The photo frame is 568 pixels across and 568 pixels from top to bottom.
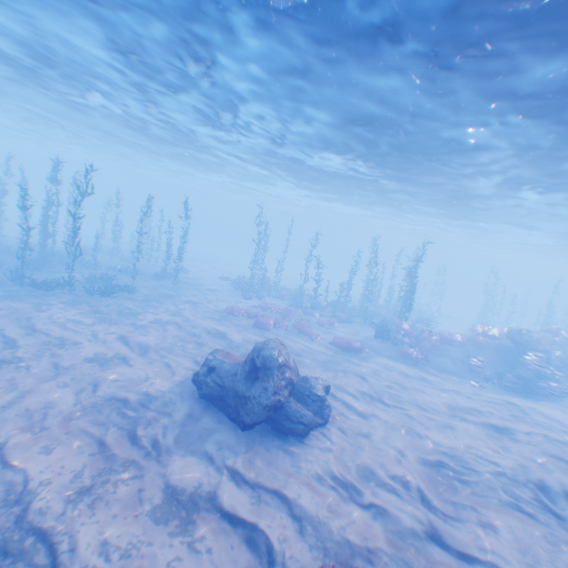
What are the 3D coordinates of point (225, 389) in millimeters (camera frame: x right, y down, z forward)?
(-2065, 3724, 10544)

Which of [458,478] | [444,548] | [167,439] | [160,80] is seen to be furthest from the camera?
[160,80]

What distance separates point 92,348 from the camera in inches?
498

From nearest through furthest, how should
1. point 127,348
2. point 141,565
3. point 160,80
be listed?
point 141,565 → point 127,348 → point 160,80

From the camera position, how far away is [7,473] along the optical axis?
21.7ft

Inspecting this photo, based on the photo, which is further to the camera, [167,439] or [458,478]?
[458,478]

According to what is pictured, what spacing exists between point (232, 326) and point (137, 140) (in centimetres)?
2435

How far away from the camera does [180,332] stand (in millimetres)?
16368

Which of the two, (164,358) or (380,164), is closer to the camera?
(164,358)

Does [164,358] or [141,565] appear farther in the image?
[164,358]

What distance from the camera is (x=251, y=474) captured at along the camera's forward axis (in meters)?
8.10

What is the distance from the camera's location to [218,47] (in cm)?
1105

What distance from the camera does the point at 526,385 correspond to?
18044 millimetres

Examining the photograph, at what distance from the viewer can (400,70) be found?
33.3 feet

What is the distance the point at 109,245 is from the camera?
4007 cm

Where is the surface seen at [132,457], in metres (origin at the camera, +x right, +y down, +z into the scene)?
(-3.94, 4.51, 7.76)

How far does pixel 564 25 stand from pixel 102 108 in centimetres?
2630

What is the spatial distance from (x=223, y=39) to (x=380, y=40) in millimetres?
5483

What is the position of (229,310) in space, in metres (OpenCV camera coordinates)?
(-4.02, 1.93, 21.83)

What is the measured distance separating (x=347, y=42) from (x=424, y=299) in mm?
57473

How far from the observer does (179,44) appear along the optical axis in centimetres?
1142

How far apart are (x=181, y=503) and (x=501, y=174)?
22.2 metres

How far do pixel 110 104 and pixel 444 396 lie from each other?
92.3ft
